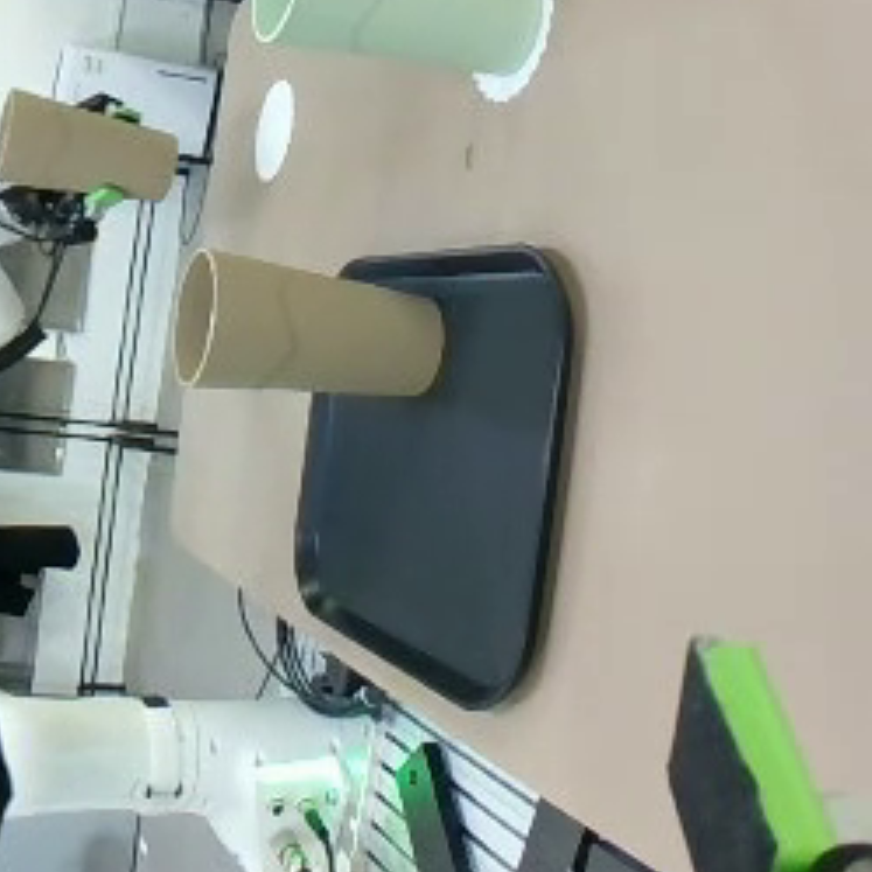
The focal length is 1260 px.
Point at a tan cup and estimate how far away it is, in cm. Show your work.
Location: (257, 327)
Edge pixels: (178, 313), (439, 365)
Span in the image = sqrt((439 - 178)^2 + (365 - 313)^2) = 266 px
Actual span ≈ 17.0 cm
Distance = focal length * actual span / span in the image = 1260 * 17.0 / 266 = 80.5 cm
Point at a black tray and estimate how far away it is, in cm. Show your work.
Location: (428, 495)
Edge pixels: (409, 671), (456, 253)
Span in the image = sqrt((456 - 409)^2 + (671 - 253)^2) = 421 px
Actual span ≈ 26.6 cm
Distance = focal length * actual span / span in the image = 1260 * 26.6 / 421 = 79.6 cm
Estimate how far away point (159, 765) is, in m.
1.122
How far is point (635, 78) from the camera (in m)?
0.634
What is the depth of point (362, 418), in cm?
90.2
